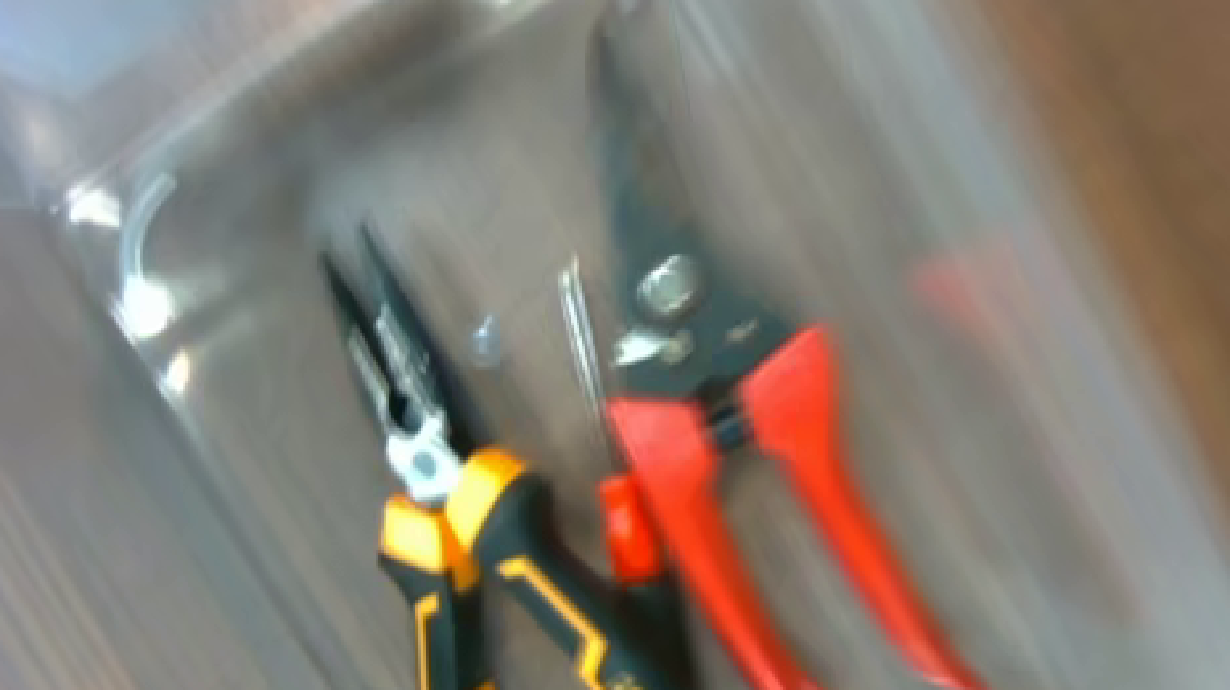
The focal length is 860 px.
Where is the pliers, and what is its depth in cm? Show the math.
Pixel: (726, 371)
Edge pixels: (617, 435), (830, 340)
Span in the image = sqrt((830 - 617)^2 + (435 - 340)^2) = 233 px
True span ≈ 5.2 cm
Distance from the camera = focal length * true span / span in the image = 860 * 5.2 / 233 = 19.2 cm
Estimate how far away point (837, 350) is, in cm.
20.1
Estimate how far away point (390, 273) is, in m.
0.205
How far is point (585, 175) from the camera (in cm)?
19.9
